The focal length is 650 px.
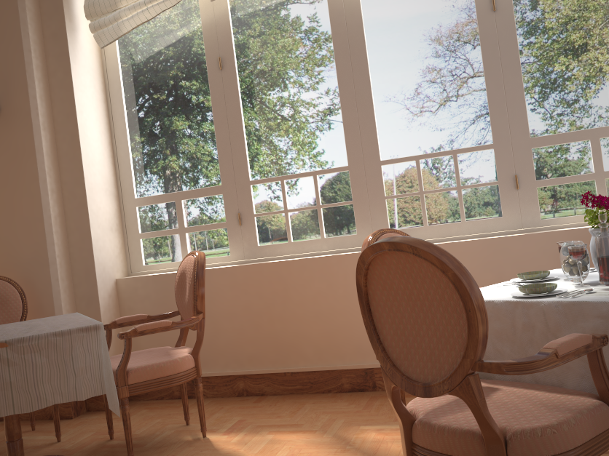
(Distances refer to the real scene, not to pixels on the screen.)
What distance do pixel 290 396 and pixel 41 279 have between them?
5.51 ft

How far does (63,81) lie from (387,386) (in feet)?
10.4

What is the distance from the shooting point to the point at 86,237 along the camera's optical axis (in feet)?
13.2

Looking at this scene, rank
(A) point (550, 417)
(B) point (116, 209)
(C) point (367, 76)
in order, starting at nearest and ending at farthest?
(A) point (550, 417) → (C) point (367, 76) → (B) point (116, 209)

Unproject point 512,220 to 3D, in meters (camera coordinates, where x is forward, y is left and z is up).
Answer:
(3.59, -1.15, 0.04)

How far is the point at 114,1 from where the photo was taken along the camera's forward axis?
159 inches

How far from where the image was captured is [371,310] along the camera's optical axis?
5.80ft

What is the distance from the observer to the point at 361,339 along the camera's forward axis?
12.2 feet

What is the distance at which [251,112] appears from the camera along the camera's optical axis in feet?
13.2

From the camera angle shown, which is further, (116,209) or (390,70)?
(116,209)

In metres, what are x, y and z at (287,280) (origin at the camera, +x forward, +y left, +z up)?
(3.84, 0.10, -0.31)

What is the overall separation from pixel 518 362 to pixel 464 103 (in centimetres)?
240

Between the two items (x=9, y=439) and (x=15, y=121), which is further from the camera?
(x=15, y=121)

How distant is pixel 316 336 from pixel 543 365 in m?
2.33

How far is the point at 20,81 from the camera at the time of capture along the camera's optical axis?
3934 millimetres

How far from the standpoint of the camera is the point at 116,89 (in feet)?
14.1

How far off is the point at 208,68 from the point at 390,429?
245cm

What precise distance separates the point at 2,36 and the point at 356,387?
9.94 feet

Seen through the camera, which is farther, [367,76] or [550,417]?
[367,76]

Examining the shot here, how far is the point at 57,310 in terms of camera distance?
393 centimetres

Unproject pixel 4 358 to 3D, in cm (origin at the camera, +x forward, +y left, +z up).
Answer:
(261, 122, -53)

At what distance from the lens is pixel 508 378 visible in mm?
2039

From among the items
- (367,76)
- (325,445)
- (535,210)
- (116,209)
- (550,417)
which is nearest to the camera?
(550,417)
